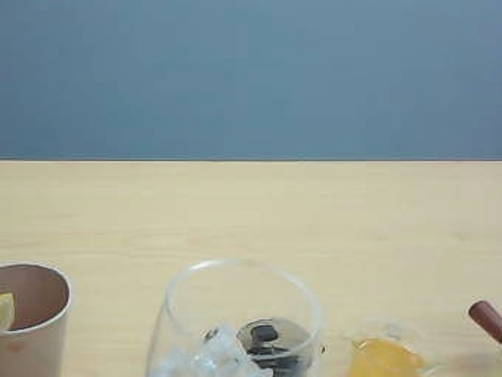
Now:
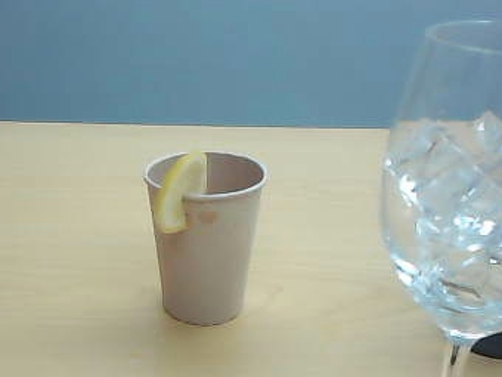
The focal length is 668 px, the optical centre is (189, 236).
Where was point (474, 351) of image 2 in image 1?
out of view
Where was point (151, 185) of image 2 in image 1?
out of view
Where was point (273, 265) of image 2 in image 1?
[89, 345]
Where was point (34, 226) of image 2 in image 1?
out of view
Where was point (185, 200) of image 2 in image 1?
out of view
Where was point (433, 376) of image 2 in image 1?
out of view
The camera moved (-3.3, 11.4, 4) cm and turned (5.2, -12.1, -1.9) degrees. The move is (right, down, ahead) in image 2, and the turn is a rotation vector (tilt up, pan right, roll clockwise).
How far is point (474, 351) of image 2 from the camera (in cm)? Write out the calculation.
Match in image 1: out of view, so can't triangulate
Estimated depth ≈ 39.9 cm
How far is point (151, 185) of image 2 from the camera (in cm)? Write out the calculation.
Match in image 1: out of view, so can't triangulate
Estimated depth ≈ 39.0 cm
